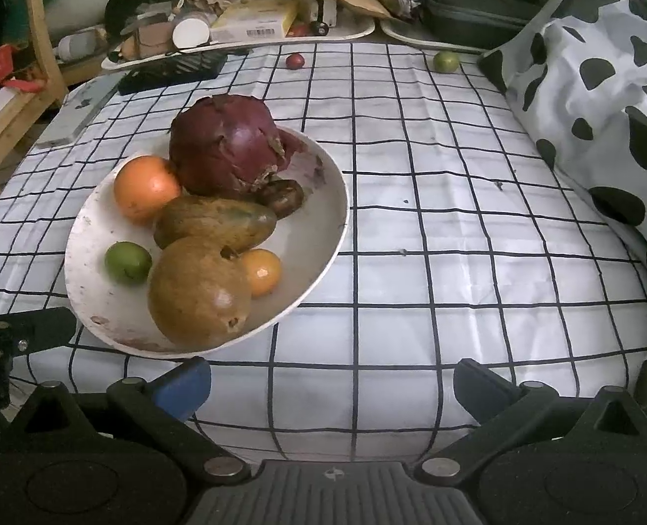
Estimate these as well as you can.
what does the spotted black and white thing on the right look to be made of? Fabric
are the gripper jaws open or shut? The jaws are wide open.
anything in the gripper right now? No, the jaws are apart with nothing held between them.
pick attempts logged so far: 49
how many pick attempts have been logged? 49 pick attempts
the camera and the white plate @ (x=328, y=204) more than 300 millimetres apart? no
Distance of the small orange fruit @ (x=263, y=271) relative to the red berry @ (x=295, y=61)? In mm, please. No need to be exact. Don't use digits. three hundred seven millimetres
